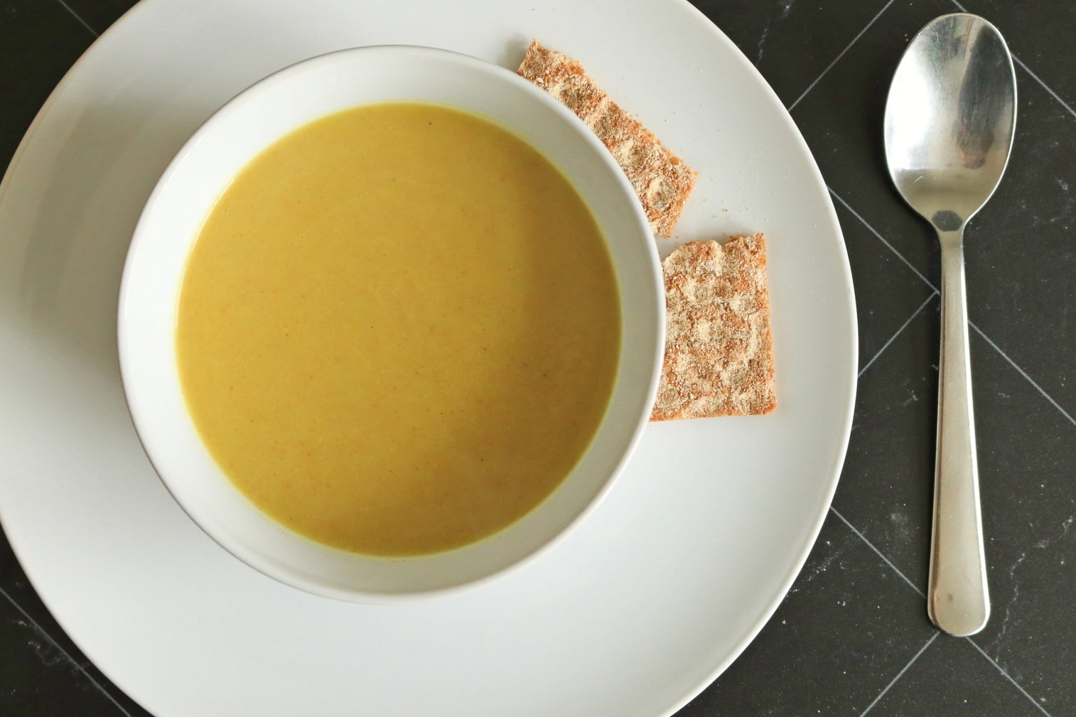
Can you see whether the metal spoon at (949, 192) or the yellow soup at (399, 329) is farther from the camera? The metal spoon sits farther back.
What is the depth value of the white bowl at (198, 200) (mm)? The camera is 296 mm from the white bowl at (198, 200).
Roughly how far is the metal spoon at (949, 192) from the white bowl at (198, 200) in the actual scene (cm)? My estimate is 24.5 cm.
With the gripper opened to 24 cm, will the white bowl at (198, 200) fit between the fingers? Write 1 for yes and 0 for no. 1
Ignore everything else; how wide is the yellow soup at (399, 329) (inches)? Close to 4.9 in.
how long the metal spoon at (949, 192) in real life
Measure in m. About 0.209 m.
